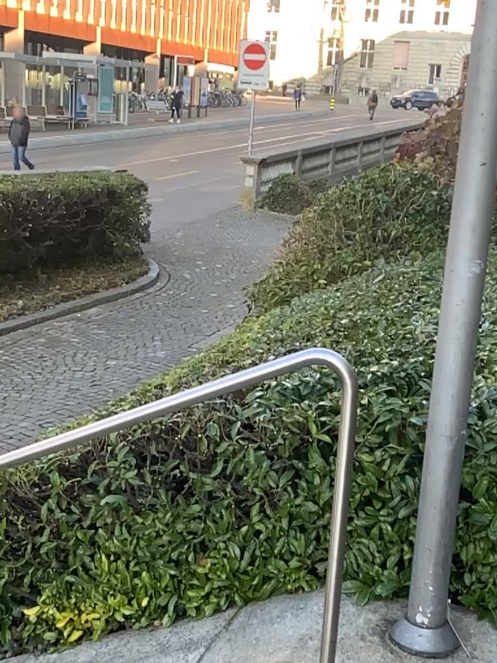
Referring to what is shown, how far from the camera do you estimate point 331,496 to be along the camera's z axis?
266cm

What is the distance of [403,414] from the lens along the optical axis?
4135 millimetres

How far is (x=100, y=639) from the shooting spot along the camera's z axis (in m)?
3.86

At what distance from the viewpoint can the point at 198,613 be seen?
12.4ft

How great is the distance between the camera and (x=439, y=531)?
10.4ft

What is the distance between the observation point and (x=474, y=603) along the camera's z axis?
11.3ft

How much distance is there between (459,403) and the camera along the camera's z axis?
3167mm

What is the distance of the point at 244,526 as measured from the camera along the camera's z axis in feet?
12.5
